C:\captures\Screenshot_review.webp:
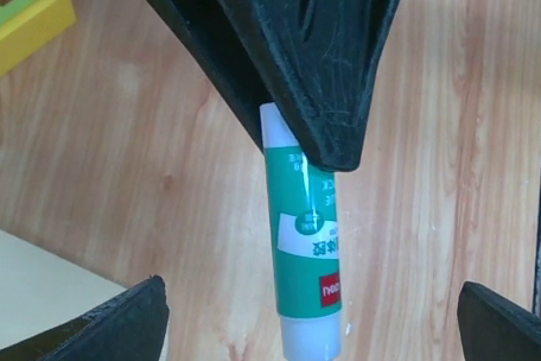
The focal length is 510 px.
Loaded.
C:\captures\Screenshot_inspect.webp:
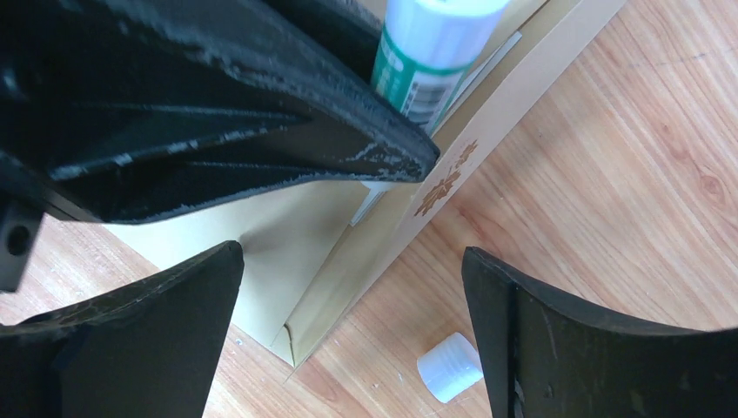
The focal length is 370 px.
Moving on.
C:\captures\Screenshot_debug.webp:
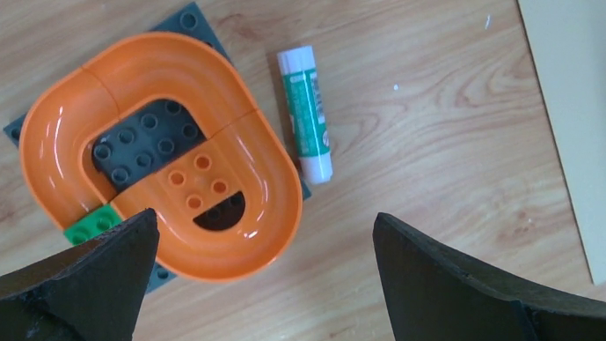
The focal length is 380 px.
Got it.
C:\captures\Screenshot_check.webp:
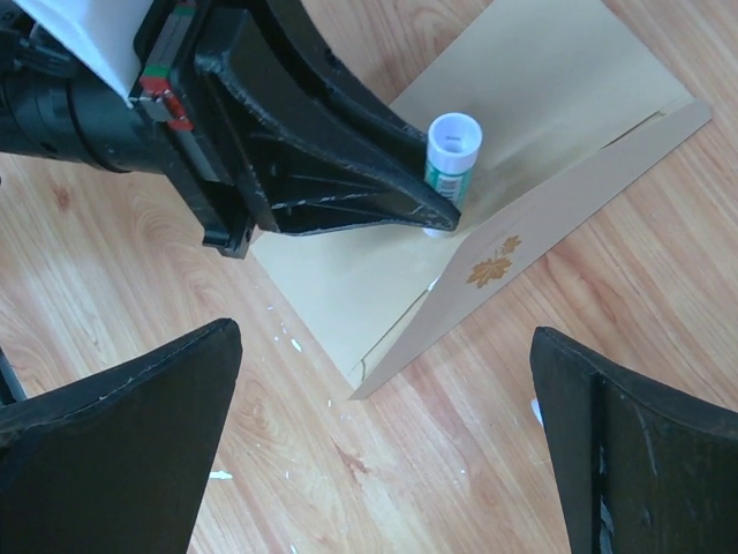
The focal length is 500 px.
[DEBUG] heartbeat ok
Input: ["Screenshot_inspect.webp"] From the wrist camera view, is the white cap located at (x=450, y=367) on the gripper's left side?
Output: Nope
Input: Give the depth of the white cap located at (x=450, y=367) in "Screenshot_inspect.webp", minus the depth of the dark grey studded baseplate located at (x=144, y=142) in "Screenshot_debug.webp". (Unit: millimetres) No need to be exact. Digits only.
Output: -65
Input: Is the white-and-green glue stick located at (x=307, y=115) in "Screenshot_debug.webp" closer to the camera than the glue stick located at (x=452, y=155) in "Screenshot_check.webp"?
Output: Nope
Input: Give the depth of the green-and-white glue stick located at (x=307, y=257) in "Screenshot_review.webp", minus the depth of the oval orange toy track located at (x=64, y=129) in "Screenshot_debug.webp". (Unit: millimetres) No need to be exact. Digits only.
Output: -54
